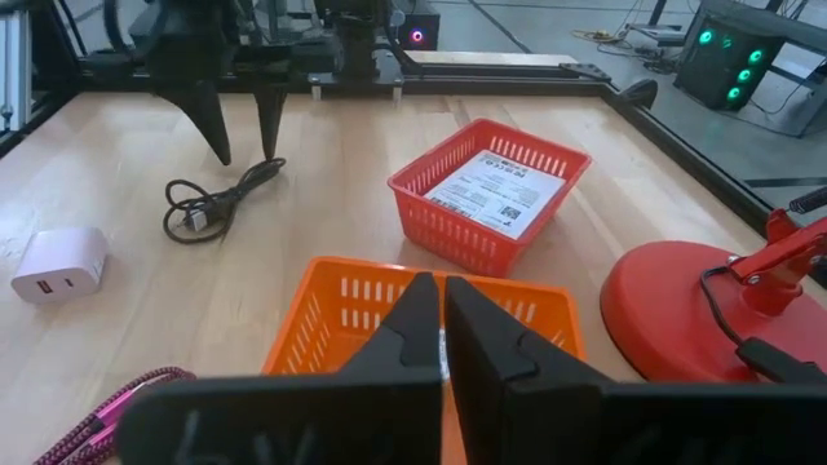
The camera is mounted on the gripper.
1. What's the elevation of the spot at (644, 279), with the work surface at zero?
2.5 cm.
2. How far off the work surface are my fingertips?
15.3 cm.
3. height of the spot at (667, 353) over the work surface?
2.0 cm.
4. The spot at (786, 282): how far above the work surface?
5.9 cm.
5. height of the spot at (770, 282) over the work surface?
5.7 cm.
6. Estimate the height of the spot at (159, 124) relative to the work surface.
0.0 cm.
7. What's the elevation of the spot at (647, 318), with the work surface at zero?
2.4 cm.
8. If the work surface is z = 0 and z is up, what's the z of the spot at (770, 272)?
6.6 cm.
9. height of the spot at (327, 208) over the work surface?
0.0 cm.
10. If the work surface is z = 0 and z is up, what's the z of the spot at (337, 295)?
3.3 cm.
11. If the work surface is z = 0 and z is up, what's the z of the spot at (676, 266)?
2.5 cm.
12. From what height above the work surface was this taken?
23.7 cm.
